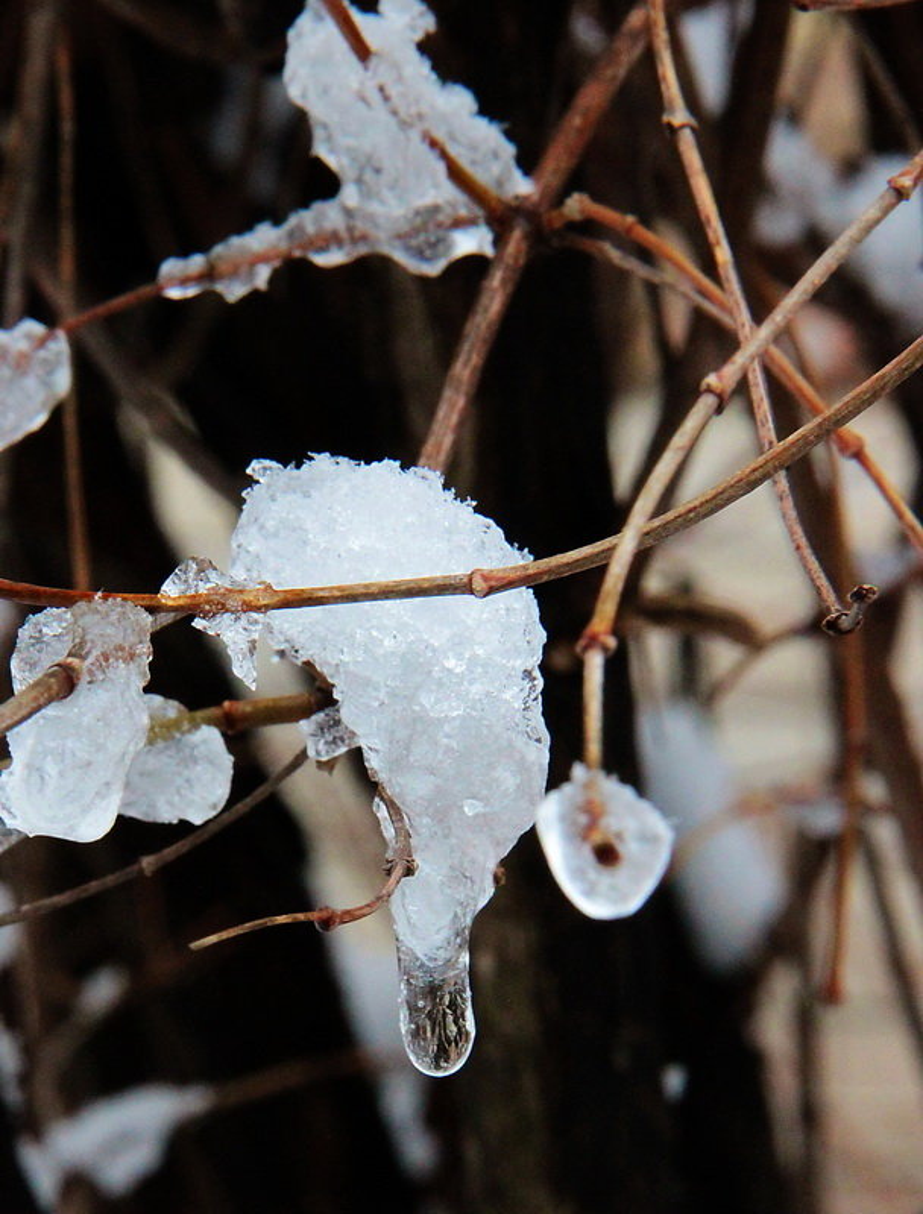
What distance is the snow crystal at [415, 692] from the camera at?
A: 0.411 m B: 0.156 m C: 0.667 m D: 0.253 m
D
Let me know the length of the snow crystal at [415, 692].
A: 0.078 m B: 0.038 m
A
